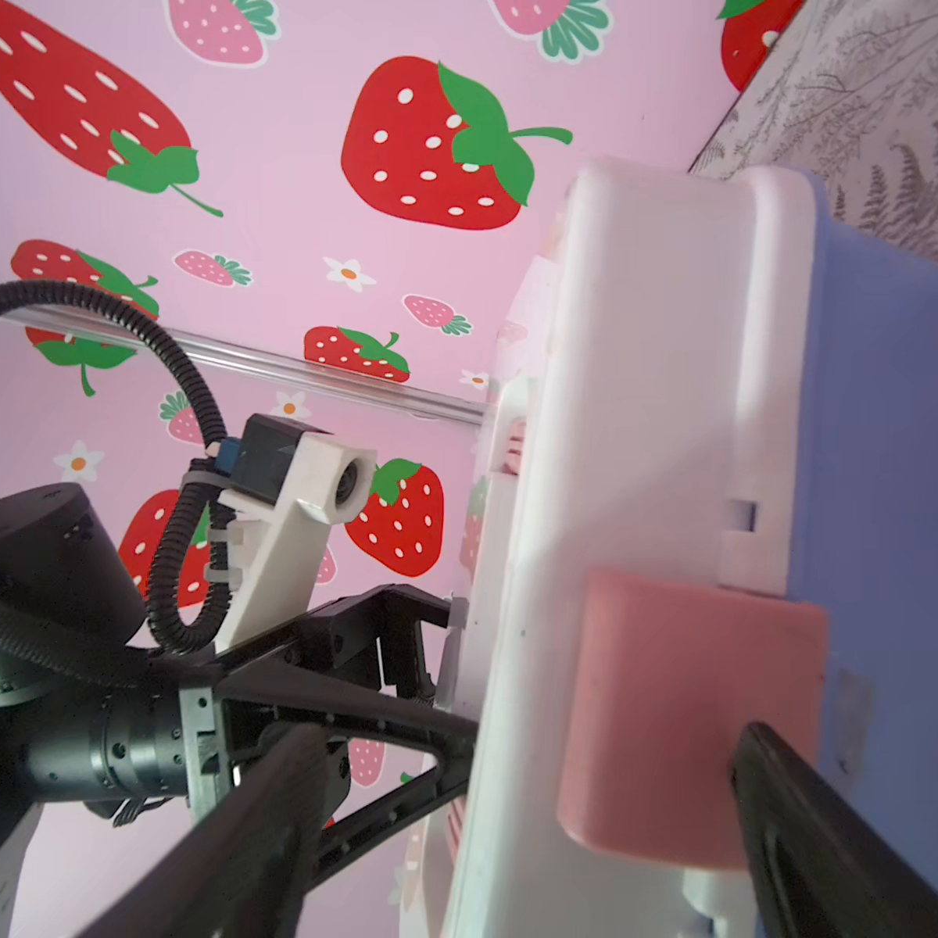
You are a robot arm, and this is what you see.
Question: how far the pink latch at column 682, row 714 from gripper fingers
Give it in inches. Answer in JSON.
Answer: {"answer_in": 1.3}

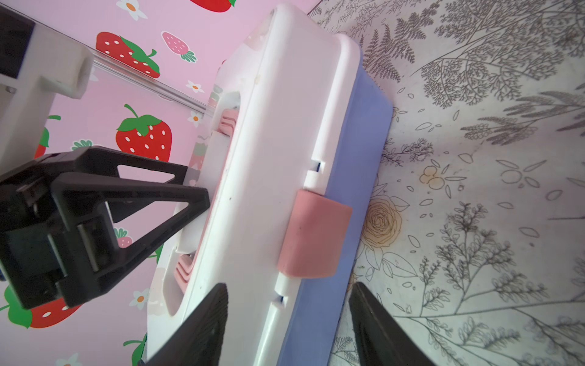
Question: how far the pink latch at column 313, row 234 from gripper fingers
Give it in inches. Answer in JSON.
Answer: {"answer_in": 1.6}

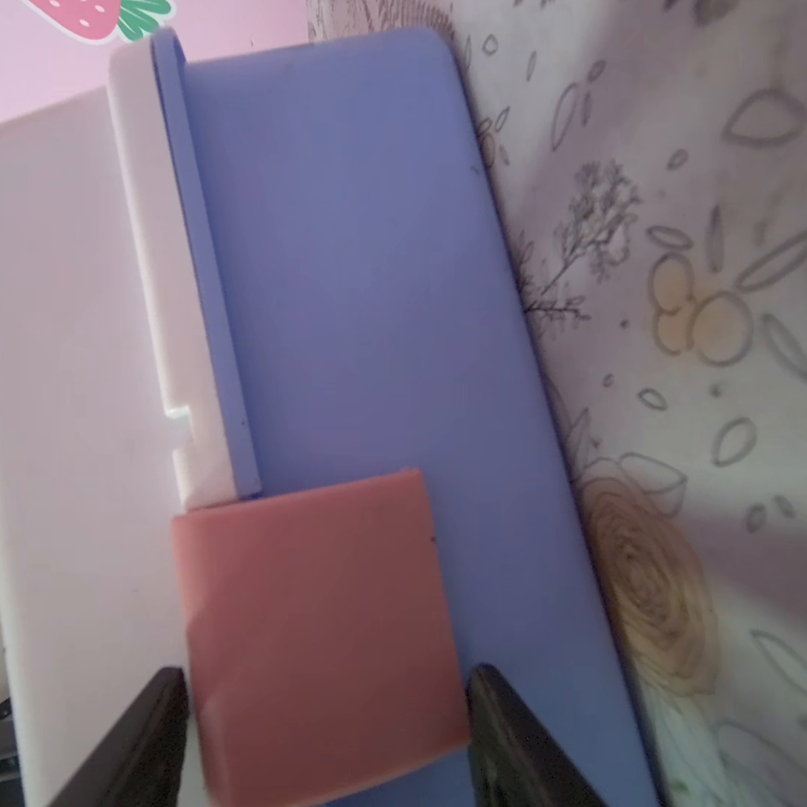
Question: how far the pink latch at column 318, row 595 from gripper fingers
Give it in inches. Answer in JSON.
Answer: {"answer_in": 0.8}

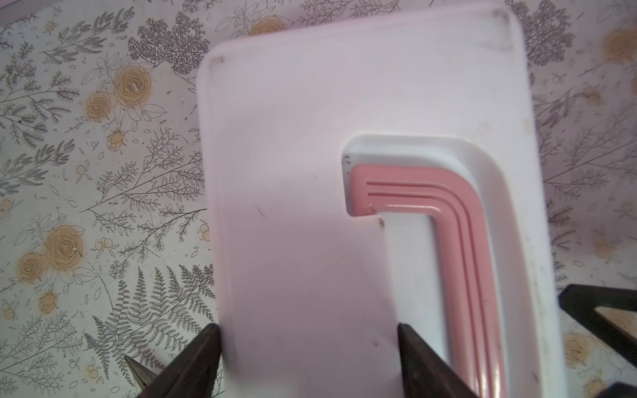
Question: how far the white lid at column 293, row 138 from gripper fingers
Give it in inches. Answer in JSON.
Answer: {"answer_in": 3.1}

